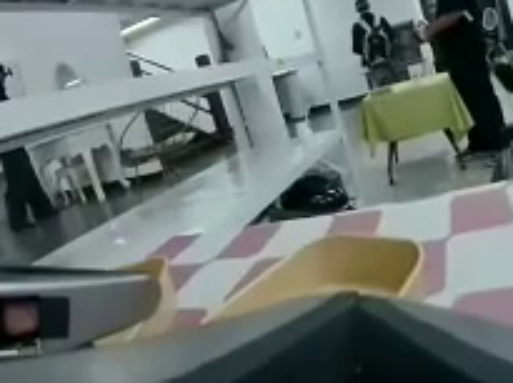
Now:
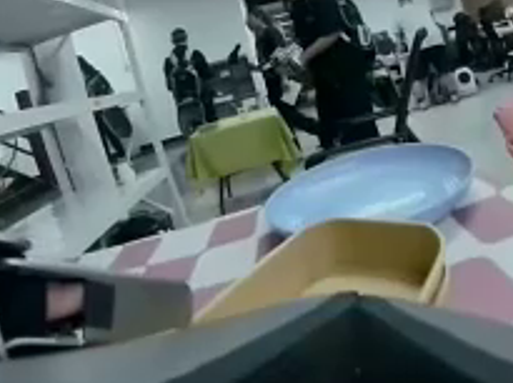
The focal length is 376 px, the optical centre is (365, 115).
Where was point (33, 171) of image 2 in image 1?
[211, 128]
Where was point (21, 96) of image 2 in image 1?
[201, 59]
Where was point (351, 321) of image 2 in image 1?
on the gripper
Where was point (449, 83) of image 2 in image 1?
out of view
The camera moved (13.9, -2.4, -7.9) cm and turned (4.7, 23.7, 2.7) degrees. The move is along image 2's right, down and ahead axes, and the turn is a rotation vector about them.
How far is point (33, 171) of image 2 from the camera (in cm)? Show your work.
In image 1: (211, 128)
Lens distortion: too large to triangulate
Estimated depth ≈ 367.2 cm
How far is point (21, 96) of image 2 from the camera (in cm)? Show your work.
In image 1: (201, 59)
Lens distortion: too large to triangulate
Estimated depth ≈ 352.8 cm
